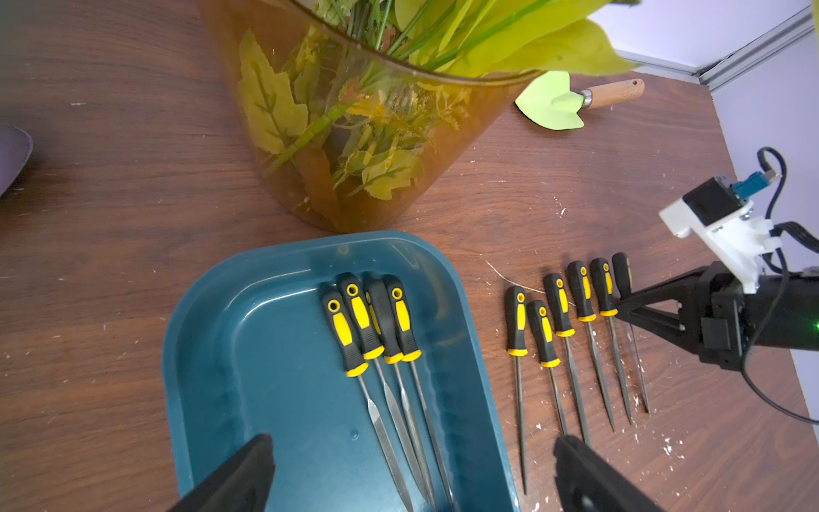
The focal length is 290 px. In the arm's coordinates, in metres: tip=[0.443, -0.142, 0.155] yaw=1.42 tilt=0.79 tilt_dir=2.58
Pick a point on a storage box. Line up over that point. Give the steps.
Storage box: pixel (186, 355)
Where the gripper would land: (343, 390)
Gap right in the picture ~ -0.088 m
Gap up in the picture ~ 0.026 m
Picture right, in the arm's axes = (cos(yaw), sin(yaw)) = (cos(1.42), sin(1.42)) = (0.150, 0.989)
Picture up, in the arm's axes = (-sin(yaw), cos(yaw)) = (-0.989, 0.150)
Move = gap right * picture right + gap up * picture up = -0.088 * (0.150, 0.989) + 0.026 * (-0.989, 0.150) = (-0.039, -0.083) m
Target = tip + move = (0.443, -0.142) + (-0.039, -0.083) = (0.404, -0.225) m
Length of the move = sqrt((-0.039)**2 + (-0.083)**2) = 0.092 m
Lined up to begin with (within 0.02 m)? 0.092 >= 0.02, so no
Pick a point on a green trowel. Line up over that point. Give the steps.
Green trowel: pixel (553, 105)
Where the gripper would land: (343, 390)
Gap right in the picture ~ 0.244 m
Gap up in the picture ~ 0.305 m
Picture right, in the arm's axes = (cos(yaw), sin(yaw)) = (cos(1.42), sin(1.42)) = (0.150, 0.989)
Picture up, in the arm's axes = (-sin(yaw), cos(yaw)) = (-0.989, 0.150)
Move = gap right * picture right + gap up * picture up = 0.244 * (0.150, 0.989) + 0.305 * (-0.989, 0.150) = (-0.265, 0.287) m
Target = tip + move = (0.443, -0.142) + (-0.265, 0.287) = (0.178, 0.145) m
Length of the move = sqrt((-0.265)**2 + 0.287**2) = 0.391 m
Lined up to begin with (within 0.02 m)? 0.391 >= 0.02, so no
